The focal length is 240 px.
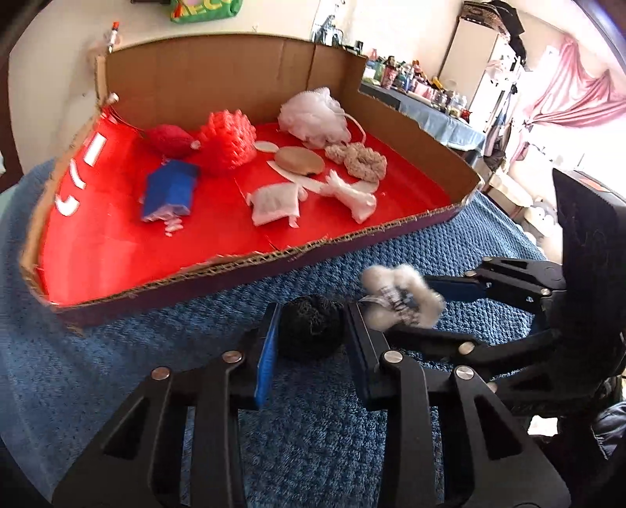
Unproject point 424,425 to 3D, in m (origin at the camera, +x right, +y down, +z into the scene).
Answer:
(0.029, 0.045, 0.045)

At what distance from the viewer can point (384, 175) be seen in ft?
0.82

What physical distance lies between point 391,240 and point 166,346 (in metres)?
0.18

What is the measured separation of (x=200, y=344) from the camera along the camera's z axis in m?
0.11

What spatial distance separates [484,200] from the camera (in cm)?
34.4

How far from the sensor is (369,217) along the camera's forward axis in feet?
0.69

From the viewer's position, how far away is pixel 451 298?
0.15 metres

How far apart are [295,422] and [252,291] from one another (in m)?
0.08

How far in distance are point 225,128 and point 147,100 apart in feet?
0.52

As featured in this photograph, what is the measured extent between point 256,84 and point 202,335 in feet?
0.99

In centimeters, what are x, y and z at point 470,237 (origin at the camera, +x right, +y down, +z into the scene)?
(18.7, -1.4, 23.8)

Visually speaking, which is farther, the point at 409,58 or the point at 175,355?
the point at 409,58

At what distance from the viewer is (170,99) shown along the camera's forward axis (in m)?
0.22

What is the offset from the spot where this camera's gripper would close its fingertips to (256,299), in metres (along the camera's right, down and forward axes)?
(-0.032, -0.005, 0.006)

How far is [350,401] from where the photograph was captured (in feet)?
0.35

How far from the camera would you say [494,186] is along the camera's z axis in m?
1.80

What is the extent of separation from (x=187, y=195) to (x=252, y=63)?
20.8 centimetres

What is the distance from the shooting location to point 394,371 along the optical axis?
6.9cm

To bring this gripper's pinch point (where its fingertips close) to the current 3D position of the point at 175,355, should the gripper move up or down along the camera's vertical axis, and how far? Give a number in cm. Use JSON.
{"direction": "down", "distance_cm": 2.0}

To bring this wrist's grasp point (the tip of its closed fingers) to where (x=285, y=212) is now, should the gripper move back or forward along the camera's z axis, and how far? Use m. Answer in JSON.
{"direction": "forward", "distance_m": 0.027}

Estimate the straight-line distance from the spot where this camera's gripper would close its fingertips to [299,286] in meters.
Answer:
0.02

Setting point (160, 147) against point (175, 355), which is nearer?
point (175, 355)

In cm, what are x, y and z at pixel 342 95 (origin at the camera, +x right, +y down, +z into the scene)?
(5.1, -24.6, 32.9)

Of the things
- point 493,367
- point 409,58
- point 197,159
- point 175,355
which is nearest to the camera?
point 493,367

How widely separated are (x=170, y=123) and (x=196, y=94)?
4.9 centimetres

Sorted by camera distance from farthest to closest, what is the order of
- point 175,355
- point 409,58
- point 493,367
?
point 409,58 > point 175,355 > point 493,367

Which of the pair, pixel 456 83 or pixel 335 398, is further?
pixel 456 83
